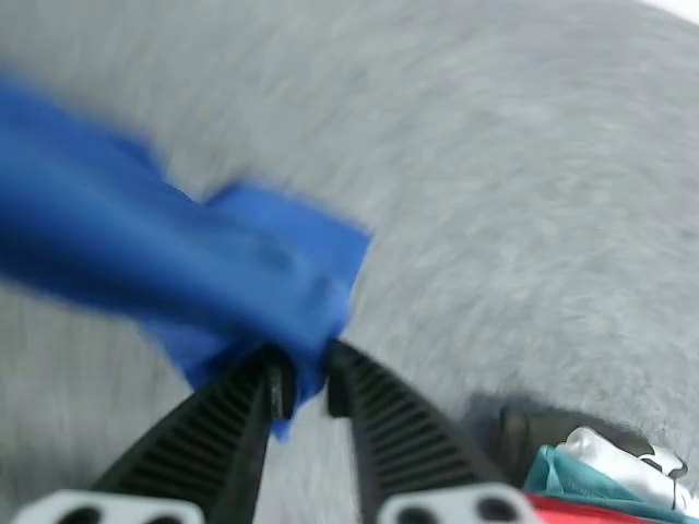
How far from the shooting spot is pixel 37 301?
27.1 cm

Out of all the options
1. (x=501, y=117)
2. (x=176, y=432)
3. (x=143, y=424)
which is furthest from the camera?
(x=501, y=117)

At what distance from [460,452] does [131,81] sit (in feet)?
0.96

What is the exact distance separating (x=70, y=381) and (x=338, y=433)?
0.16m

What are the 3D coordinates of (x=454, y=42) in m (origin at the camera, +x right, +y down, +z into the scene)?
(0.082, -0.157, 0.363)

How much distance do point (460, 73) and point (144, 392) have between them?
11.75 inches

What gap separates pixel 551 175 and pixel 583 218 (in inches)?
1.63

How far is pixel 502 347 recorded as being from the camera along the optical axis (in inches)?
13.58

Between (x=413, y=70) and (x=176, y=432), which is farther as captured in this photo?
(x=413, y=70)

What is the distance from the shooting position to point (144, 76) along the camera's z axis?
301mm

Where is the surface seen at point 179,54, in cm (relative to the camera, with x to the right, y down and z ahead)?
(-10.1, -12.6, 30.9)

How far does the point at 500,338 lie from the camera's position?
0.34 meters

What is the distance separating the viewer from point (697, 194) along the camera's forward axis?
1.334 ft

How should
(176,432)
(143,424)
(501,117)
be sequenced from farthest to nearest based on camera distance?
(501,117) → (143,424) → (176,432)

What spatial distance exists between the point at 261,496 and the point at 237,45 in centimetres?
27.8

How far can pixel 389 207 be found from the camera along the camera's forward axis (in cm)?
33.4

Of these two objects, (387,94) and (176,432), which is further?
(387,94)

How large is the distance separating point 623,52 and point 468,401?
30.6 centimetres

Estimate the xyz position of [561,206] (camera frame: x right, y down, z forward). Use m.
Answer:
(0.163, -0.038, 0.371)

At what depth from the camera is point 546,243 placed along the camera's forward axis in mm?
364

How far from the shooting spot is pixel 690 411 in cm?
38.2

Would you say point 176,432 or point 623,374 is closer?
point 176,432

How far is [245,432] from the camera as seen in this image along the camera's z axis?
9.5cm
